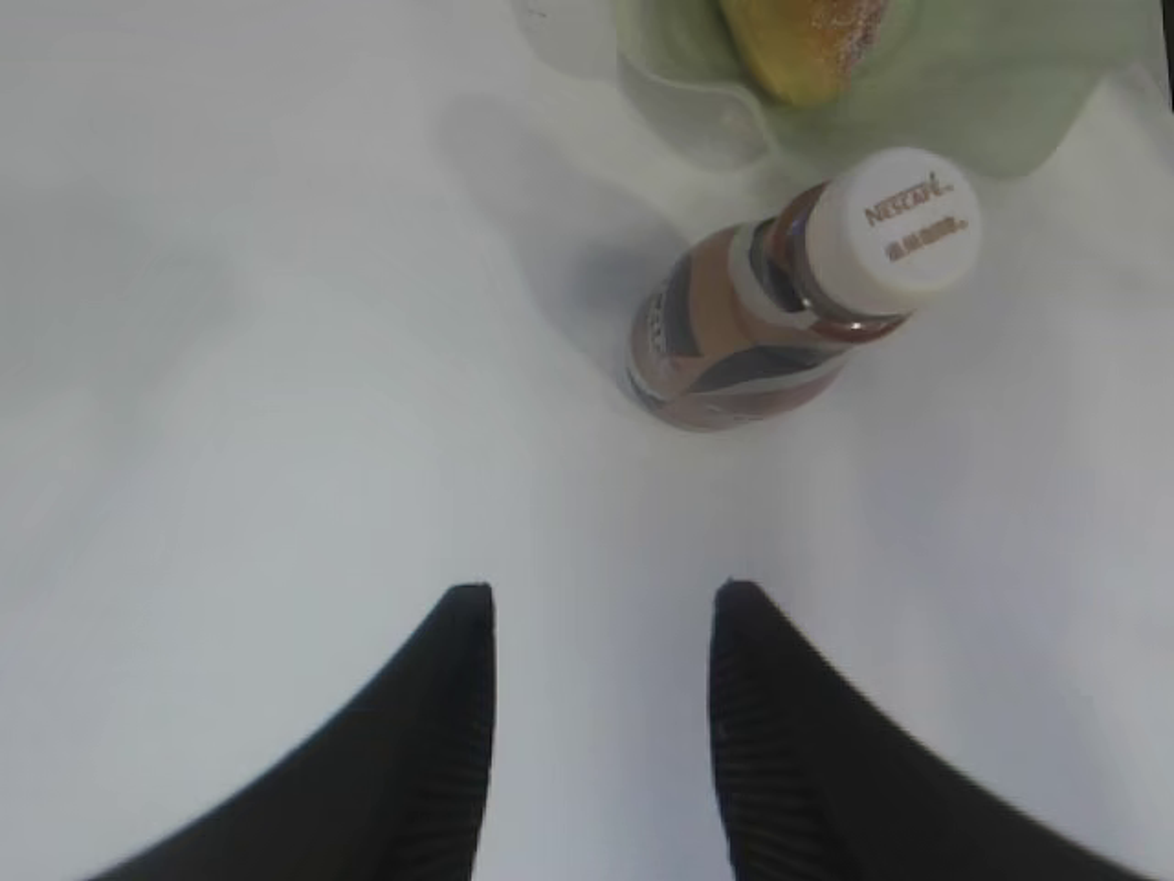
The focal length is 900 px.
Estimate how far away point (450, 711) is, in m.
0.089
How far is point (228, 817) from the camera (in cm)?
6.9
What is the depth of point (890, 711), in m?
0.343
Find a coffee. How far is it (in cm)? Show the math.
Location: (771, 322)
Endpoints: (766, 218), (840, 368)
Size in the image = sqrt((840 - 766)^2 + (368 - 218)^2) = 167 px
Actual size ≈ 4.5 cm
Distance = focal length * actual size / size in the image = 900 * 4.5 / 167 = 24.3 cm
